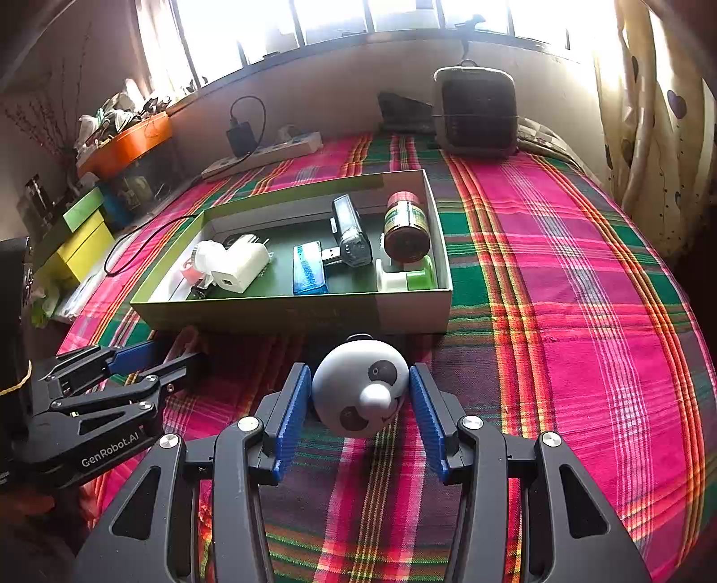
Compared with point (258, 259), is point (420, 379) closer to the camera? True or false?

true

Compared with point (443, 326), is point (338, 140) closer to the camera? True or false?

false

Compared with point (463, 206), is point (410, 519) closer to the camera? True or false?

true

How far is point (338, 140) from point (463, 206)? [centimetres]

35.0

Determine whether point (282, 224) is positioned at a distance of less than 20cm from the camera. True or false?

false

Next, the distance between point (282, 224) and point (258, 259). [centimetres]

7.4

